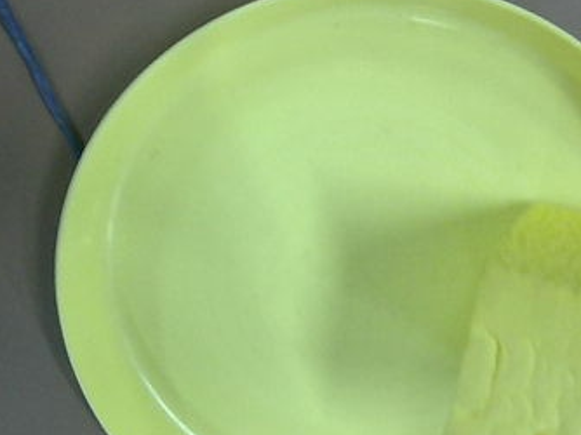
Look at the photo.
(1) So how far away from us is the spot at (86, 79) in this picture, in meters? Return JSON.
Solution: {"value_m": 0.24}
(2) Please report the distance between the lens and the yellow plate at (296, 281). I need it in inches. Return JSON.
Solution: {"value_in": 10}
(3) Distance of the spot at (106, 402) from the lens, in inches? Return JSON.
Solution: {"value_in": 10}
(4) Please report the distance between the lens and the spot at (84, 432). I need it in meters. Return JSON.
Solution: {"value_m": 0.28}
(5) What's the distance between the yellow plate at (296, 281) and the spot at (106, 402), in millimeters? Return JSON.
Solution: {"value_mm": 71}
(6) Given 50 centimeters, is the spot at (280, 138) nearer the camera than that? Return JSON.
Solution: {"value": true}
